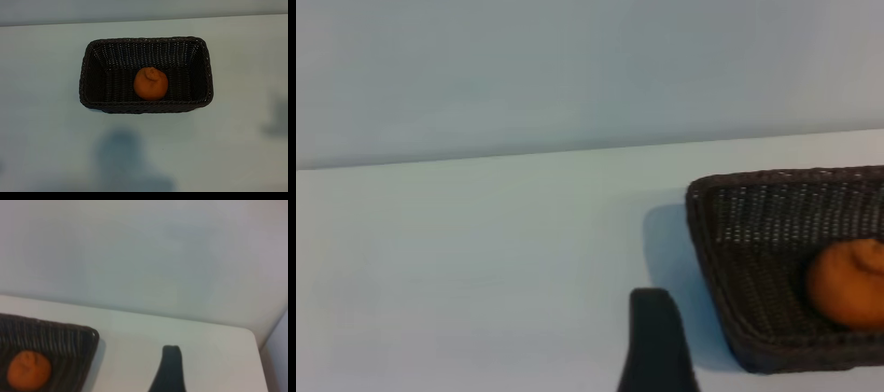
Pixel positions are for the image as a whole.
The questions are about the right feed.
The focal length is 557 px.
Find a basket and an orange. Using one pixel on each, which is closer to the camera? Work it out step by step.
Basket: pixel (776, 182), depth ≈ 62.6 cm
Orange: pixel (847, 284), depth ≈ 54.9 cm
Compare the depths: 54.9 < 62.6
Closer to the camera: orange
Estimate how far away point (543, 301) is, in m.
0.581
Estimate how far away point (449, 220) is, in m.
0.677
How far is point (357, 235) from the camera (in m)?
0.656
